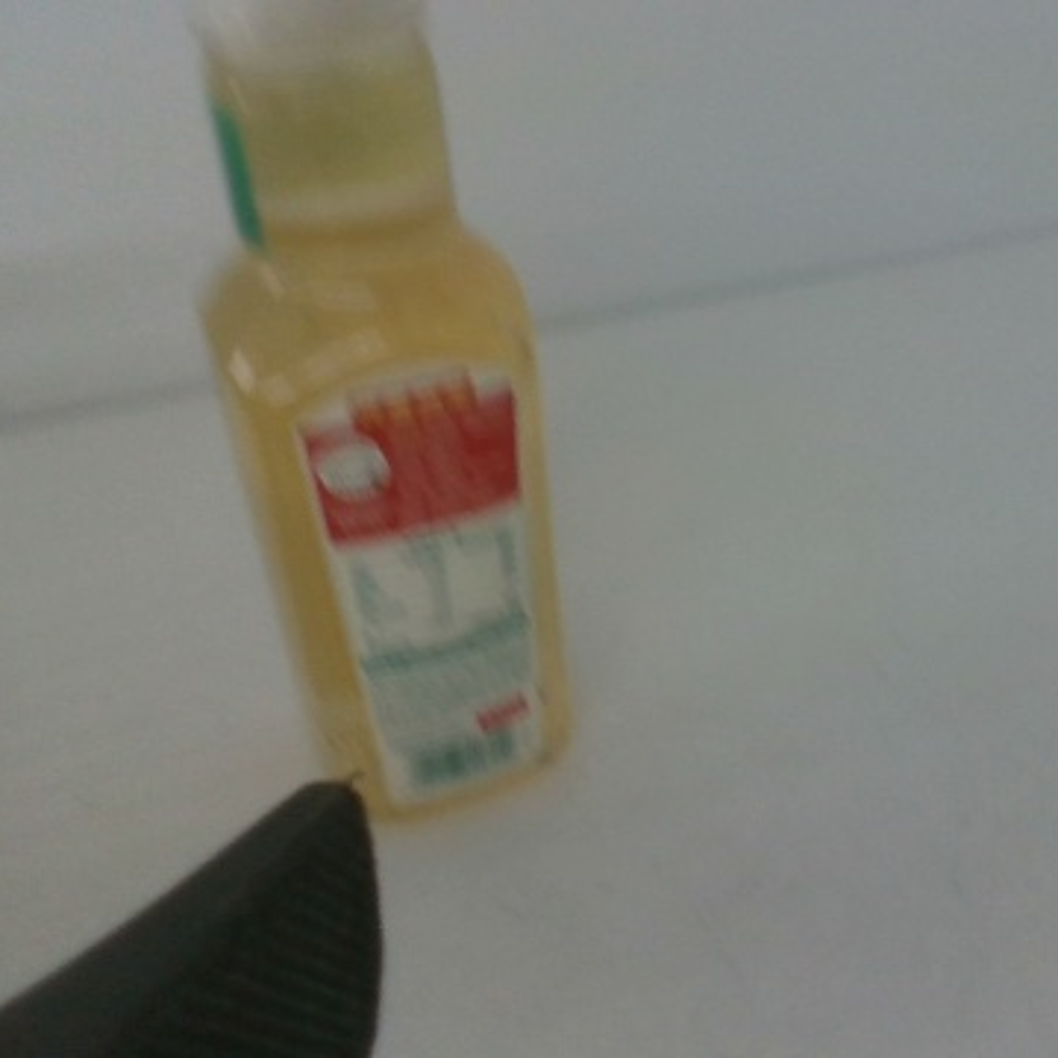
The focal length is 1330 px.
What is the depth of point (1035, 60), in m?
0.549
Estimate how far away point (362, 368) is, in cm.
24.1
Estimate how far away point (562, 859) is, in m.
0.324
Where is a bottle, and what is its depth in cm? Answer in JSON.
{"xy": [365, 310], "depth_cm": 24.1}
